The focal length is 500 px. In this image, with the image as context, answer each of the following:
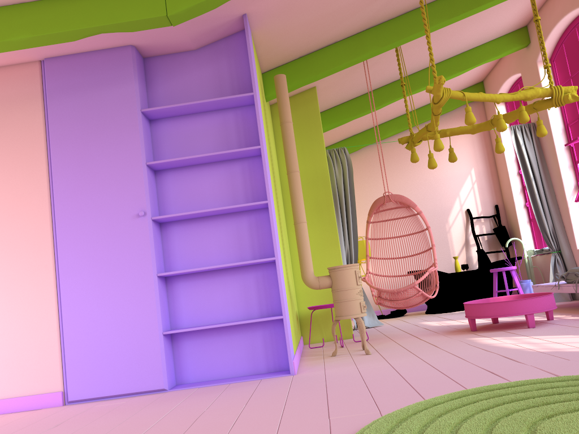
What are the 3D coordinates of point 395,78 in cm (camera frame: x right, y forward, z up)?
(158, 748, 215)

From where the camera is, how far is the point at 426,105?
9565mm

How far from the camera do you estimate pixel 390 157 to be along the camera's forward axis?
9.65 m

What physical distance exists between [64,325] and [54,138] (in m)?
1.58

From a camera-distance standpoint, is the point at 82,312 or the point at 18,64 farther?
the point at 18,64

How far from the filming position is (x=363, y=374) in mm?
3554

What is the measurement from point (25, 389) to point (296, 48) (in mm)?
4082

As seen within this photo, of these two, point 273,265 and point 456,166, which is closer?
point 273,265

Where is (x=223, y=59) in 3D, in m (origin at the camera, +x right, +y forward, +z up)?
(-0.60, 4.55, 1.48)

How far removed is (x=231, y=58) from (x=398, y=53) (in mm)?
2524

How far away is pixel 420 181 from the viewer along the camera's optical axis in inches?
376

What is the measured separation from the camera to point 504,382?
8.14 ft

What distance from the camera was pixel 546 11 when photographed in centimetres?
696

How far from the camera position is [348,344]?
5.46 metres

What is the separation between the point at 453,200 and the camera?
947 cm

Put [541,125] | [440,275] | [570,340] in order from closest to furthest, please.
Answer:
[570,340] → [541,125] → [440,275]

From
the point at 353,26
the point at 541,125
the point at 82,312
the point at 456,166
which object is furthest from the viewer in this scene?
the point at 456,166

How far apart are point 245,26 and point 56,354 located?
315cm

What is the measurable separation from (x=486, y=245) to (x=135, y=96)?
7.25 meters

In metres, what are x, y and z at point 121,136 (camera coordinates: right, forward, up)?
(-1.42, 4.23, 0.73)

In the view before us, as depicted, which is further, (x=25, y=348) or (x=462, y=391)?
(x=25, y=348)

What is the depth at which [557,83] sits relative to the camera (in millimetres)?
7321

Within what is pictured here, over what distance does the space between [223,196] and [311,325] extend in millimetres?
2427
